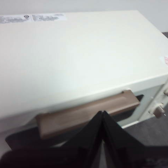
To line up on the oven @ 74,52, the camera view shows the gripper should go up.
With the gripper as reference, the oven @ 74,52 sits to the left.
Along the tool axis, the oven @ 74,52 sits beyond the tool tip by 5.6 inches.
